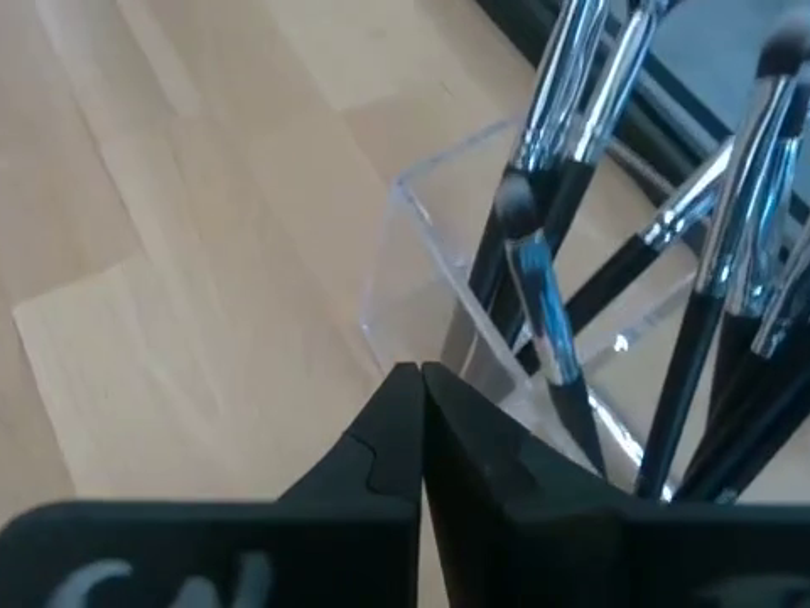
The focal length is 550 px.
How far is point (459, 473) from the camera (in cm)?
7.2
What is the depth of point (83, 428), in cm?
16.5
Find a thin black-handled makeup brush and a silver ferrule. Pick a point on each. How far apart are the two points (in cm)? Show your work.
Thin black-handled makeup brush: at (788, 41), depth ≈ 9.5 cm
Silver ferrule: at (579, 26), depth ≈ 12.0 cm
Difference across the image ≈ 3.1 cm
Depth difference = 12.0 − 9.5 = 2.5 cm
Distance = √(difference across the image² + depth difference²) = √(3.1² + 2.5²) = 4.0 cm
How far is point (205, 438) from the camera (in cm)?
16.8
